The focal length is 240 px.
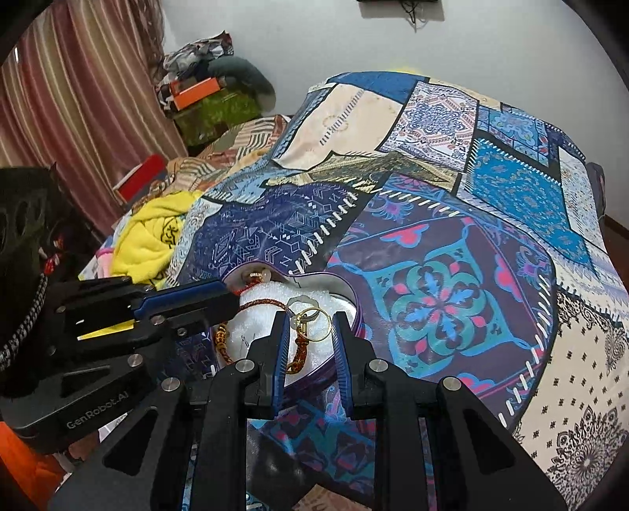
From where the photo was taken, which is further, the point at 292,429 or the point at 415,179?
the point at 415,179

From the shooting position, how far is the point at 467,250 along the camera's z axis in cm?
16.0

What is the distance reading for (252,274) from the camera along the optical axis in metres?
0.180

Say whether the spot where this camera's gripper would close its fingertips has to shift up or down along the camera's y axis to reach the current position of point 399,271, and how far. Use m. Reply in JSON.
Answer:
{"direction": "up", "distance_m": 0.028}

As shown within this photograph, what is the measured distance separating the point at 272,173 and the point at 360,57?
1138mm

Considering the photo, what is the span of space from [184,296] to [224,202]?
0.827 feet

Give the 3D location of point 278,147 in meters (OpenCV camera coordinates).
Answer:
(-0.056, -0.227, 0.451)

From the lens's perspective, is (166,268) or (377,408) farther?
(166,268)

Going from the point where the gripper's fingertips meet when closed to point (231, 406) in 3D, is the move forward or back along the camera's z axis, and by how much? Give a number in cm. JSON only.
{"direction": "back", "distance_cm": 7.1}

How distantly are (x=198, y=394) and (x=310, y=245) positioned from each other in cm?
15.4

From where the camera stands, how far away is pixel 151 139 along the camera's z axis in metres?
1.296

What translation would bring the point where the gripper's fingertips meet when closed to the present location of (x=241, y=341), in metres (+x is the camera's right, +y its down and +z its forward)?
(-0.043, 0.017, 0.018)

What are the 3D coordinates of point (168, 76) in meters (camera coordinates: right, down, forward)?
(-1.029, -1.360, 1.192)

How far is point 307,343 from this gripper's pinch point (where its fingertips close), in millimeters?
16

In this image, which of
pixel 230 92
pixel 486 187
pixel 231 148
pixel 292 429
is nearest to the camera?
pixel 292 429

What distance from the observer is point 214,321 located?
0.410 feet

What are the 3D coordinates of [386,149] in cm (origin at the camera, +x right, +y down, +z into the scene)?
(14.6, -20.4, 39.8)

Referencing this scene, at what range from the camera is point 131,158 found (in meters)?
1.268

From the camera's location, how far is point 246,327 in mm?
155

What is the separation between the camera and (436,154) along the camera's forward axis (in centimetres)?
36.7

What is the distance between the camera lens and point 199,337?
0.609 feet

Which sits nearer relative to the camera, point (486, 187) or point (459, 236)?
point (459, 236)

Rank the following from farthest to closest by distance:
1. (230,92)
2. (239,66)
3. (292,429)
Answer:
(230,92) → (239,66) → (292,429)

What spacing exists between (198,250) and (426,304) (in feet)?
0.811

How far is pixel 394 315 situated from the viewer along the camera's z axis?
0.158 meters

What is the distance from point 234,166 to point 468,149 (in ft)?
1.645

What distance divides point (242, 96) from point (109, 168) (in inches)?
40.79
